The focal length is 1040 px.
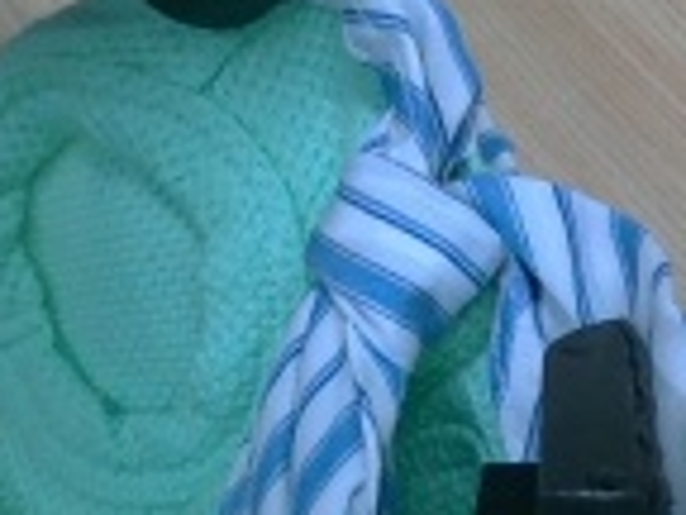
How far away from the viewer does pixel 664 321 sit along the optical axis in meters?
0.090

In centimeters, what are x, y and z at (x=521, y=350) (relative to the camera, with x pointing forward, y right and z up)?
(9.5, 1.7, -0.9)

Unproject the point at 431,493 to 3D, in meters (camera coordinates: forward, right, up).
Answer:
(0.109, 0.009, -0.025)

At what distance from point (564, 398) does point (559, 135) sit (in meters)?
0.141

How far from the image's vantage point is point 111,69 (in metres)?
0.141

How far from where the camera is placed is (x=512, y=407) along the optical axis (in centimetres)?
9.5

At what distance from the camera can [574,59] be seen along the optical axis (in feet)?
0.735

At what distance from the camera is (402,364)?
0.098 meters

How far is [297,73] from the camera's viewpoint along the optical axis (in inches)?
4.82

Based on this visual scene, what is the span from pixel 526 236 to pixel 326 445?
0.087ft

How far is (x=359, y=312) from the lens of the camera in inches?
3.91

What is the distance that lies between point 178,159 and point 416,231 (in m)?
0.047

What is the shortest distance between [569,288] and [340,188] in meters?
0.026

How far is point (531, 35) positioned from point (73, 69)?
0.385 feet

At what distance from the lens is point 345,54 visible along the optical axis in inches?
4.75

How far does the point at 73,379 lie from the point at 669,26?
0.490 feet

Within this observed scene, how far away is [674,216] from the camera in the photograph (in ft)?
0.657

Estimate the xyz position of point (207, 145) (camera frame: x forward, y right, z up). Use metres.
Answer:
(0.135, -0.015, 0.013)
